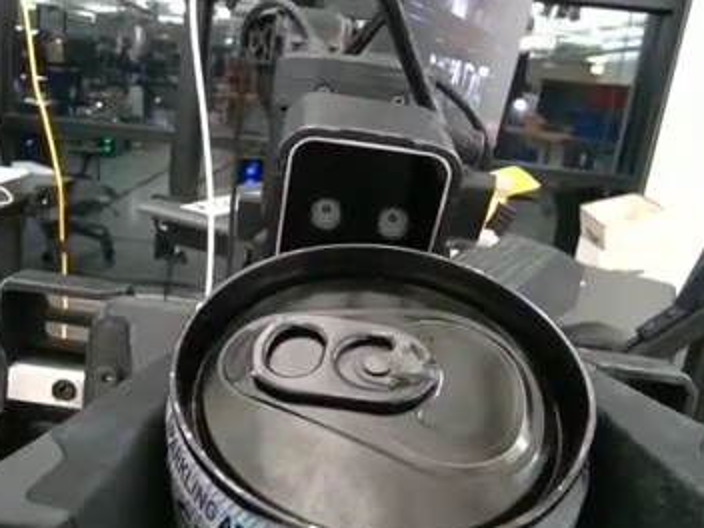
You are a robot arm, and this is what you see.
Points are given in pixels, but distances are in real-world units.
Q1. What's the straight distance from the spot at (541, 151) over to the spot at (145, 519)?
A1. 375.1 cm

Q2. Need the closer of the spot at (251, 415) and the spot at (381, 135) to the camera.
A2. The spot at (251, 415)

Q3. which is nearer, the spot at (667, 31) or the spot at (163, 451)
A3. The spot at (163, 451)

